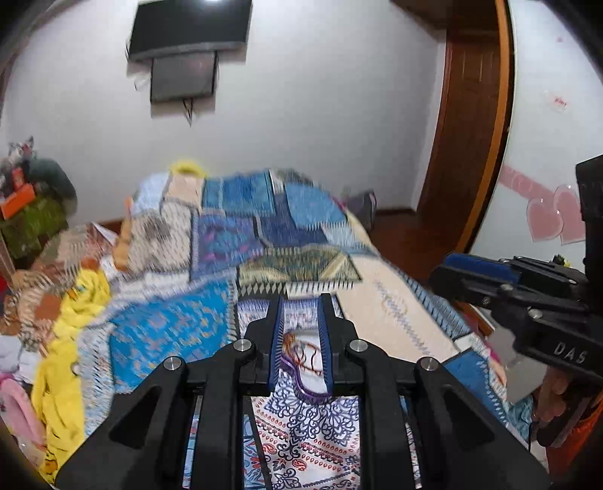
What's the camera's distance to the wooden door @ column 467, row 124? The wooden door @ column 467, row 124 sits about 1.356 m away.
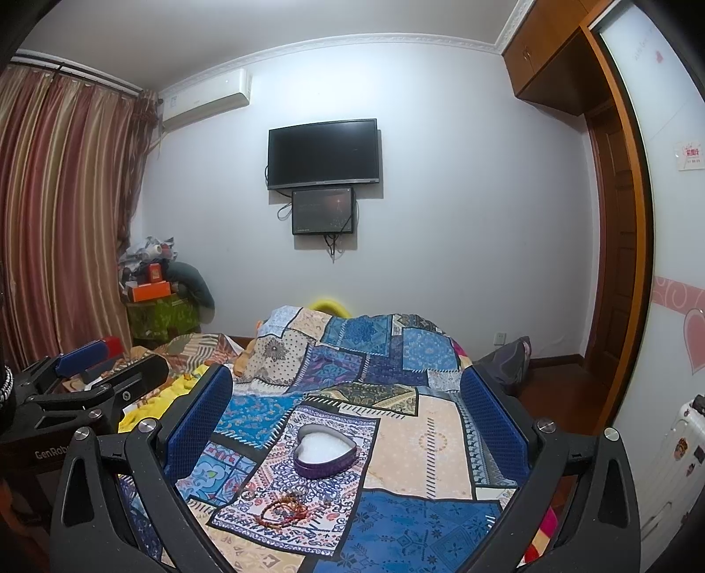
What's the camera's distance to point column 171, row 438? Point column 171, row 438 sits about 0.063 m away.
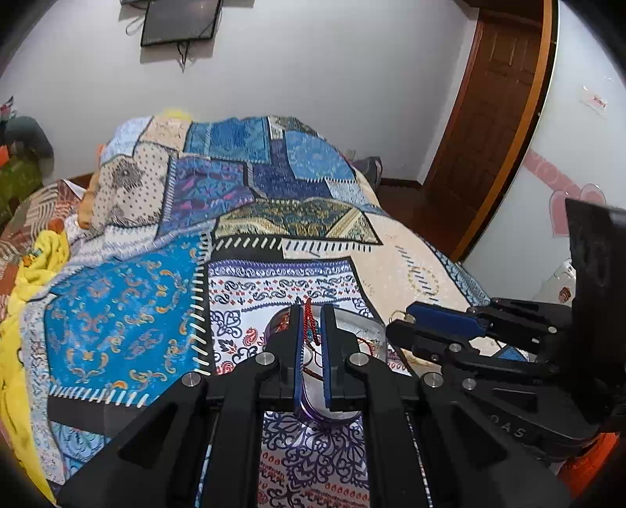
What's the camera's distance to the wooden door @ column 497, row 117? The wooden door @ column 497, row 117 sits about 1.165 m away.
